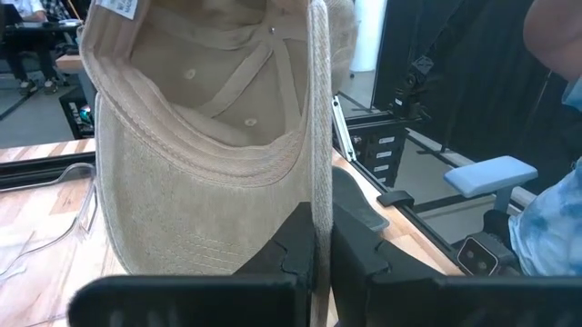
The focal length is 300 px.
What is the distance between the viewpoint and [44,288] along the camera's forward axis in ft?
1.178

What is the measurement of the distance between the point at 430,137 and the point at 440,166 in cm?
44.2

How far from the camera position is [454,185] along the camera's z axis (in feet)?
2.639

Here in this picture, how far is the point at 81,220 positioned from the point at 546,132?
2282 mm

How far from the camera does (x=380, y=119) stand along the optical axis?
78.6 cm

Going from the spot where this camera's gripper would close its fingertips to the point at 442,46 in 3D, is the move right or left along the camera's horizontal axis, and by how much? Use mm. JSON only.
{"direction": "right", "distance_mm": 323}

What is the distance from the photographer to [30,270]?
382mm

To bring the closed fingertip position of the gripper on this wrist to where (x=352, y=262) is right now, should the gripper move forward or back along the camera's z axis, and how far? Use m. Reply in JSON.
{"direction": "back", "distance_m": 0.039}

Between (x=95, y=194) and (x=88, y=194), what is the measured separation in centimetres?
1.1

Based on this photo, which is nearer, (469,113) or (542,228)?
(542,228)

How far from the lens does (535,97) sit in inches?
69.78

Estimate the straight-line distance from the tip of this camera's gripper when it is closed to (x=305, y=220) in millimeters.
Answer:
23

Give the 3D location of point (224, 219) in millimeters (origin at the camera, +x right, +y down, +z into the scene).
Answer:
(-42, 32, 179)

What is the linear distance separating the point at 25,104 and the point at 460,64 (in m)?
4.417

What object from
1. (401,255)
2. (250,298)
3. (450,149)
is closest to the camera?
(250,298)

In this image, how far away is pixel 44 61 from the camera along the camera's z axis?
139.64 inches

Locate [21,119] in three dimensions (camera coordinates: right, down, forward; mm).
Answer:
(-2696, -465, 2894)

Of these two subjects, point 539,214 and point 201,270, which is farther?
point 539,214

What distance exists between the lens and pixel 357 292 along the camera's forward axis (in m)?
0.068

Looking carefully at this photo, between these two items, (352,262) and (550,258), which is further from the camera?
(550,258)

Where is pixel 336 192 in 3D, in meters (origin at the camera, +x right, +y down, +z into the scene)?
(0.072, 0.044, 0.496)

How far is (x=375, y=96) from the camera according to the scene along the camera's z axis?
324.1 centimetres

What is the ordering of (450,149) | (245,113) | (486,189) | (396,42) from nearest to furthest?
(245,113), (486,189), (450,149), (396,42)

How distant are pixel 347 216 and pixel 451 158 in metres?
2.581

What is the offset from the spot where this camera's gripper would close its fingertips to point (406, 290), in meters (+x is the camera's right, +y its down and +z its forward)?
(0.008, 0.000, -0.064)

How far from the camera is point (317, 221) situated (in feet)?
0.293

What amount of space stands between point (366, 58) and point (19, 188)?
3.683m
